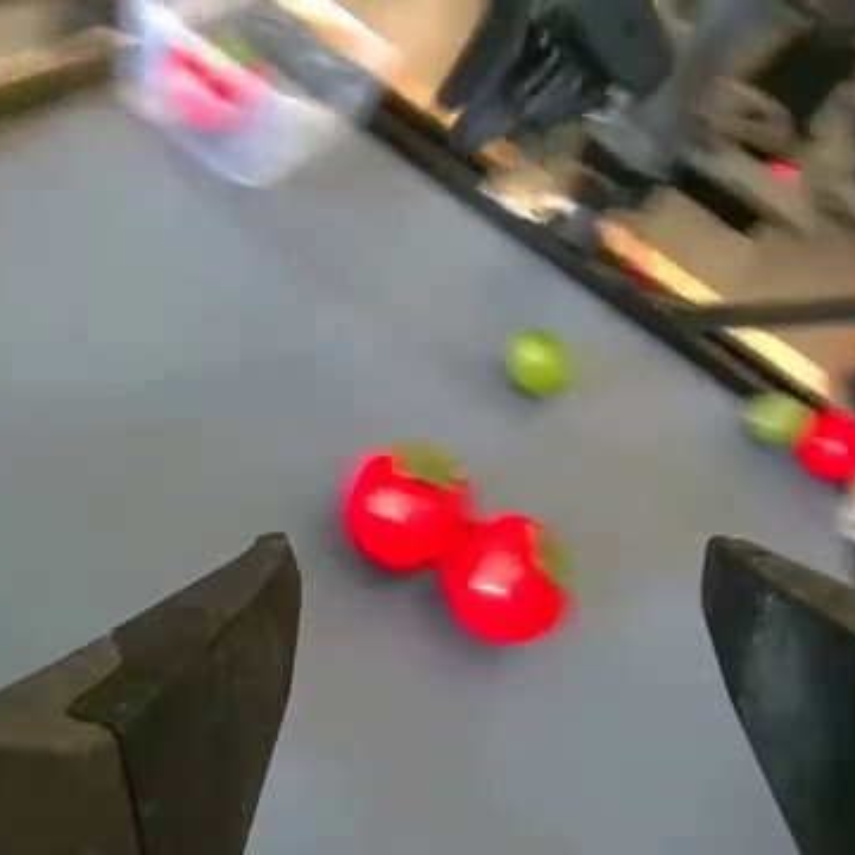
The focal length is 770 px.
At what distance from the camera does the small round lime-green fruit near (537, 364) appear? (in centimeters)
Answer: 56.5 cm
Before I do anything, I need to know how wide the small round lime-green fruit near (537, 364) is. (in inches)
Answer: 1.8 in
